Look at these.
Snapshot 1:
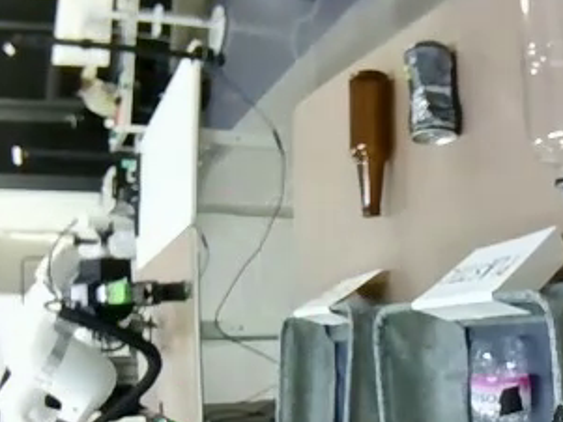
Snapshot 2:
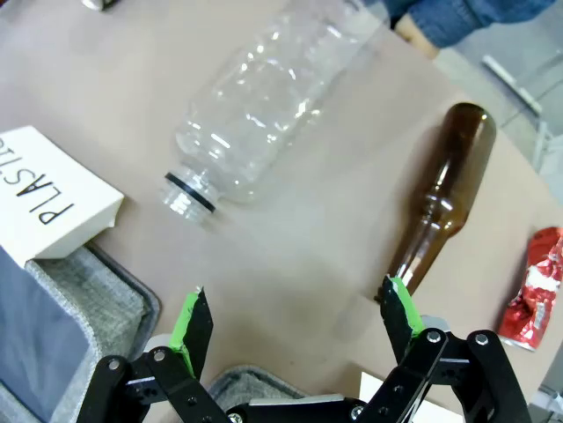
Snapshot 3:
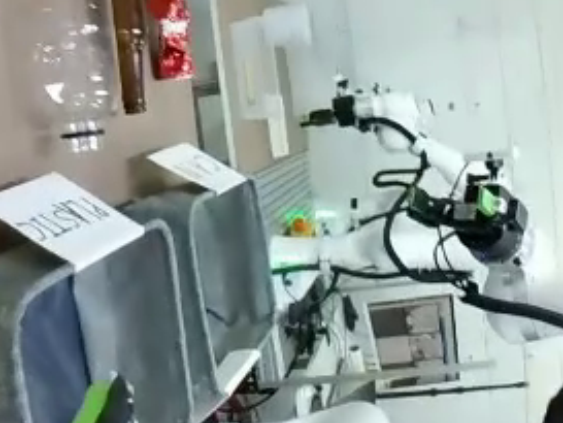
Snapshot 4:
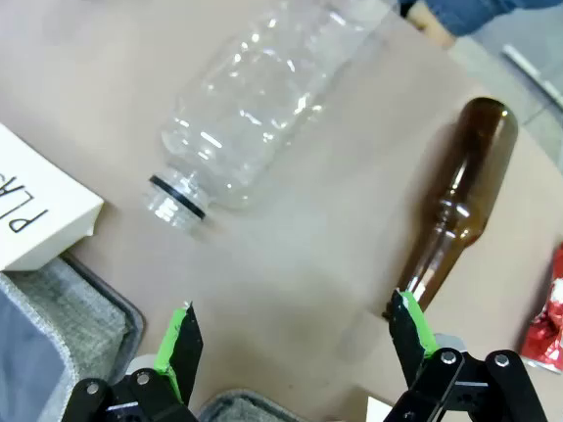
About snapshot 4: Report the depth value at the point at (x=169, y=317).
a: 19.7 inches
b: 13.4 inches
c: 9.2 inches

c

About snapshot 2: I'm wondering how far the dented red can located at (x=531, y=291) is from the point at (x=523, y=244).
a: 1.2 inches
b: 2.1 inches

b

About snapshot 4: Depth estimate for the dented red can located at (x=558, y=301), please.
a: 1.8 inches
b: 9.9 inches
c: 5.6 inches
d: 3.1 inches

b

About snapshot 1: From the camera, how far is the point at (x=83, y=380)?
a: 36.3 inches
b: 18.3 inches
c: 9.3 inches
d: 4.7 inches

a

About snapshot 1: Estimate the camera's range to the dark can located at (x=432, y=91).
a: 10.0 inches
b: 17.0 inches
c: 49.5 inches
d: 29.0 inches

d

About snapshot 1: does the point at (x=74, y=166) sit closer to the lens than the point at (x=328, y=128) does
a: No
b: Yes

a

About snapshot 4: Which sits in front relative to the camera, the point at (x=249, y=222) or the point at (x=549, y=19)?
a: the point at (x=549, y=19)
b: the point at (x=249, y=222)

b

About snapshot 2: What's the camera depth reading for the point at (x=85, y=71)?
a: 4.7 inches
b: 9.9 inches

b

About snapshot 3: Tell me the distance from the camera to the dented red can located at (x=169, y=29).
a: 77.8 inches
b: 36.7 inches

b

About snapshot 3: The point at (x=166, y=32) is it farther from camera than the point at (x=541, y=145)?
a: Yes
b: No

b

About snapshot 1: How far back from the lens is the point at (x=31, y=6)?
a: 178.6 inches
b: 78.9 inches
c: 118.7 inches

a

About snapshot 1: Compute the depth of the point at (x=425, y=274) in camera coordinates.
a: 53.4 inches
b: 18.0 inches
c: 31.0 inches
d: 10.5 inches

c

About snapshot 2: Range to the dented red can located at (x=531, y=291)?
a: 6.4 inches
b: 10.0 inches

b

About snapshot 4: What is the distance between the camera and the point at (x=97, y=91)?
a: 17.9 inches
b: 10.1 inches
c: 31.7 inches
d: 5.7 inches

b

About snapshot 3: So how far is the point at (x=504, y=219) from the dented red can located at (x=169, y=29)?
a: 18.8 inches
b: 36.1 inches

a

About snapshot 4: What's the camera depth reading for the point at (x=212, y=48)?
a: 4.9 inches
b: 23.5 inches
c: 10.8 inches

c

